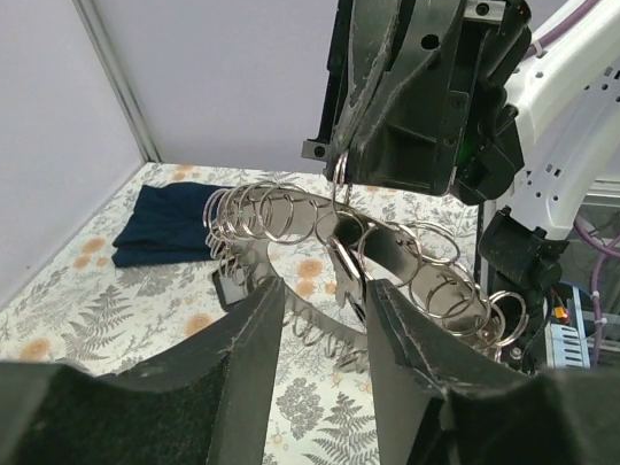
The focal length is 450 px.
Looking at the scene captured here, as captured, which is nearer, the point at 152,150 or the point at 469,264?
the point at 469,264

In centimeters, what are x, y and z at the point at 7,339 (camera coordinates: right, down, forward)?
(-44.6, 15.8, 67.7)

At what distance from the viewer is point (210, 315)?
65.3 cm

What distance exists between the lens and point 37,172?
78.8 centimetres

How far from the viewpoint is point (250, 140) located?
0.94m

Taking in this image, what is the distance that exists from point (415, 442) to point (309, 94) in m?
0.81

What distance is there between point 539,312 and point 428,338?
52.5cm

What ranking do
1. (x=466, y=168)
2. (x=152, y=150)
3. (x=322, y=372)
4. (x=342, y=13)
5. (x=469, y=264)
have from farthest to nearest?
(x=152, y=150)
(x=469, y=264)
(x=322, y=372)
(x=466, y=168)
(x=342, y=13)

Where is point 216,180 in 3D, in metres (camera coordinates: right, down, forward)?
(-0.187, -0.104, 0.911)

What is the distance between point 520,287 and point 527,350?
82mm

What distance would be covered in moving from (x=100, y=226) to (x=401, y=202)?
21.99 inches

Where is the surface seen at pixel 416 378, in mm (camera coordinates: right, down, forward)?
(17, 24, 72)

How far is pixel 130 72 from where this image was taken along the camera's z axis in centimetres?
91.7

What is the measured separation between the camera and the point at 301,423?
1.681ft

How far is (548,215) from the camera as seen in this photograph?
0.46 m

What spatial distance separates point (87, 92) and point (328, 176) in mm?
876

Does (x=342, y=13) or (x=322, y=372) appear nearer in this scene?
(x=342, y=13)

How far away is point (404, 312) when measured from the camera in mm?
108

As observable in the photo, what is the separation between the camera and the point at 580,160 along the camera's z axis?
16.94 inches

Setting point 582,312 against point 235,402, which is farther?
point 582,312

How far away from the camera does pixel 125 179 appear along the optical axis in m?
0.97

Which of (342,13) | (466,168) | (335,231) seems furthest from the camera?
(466,168)

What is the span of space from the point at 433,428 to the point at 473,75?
0.20 meters
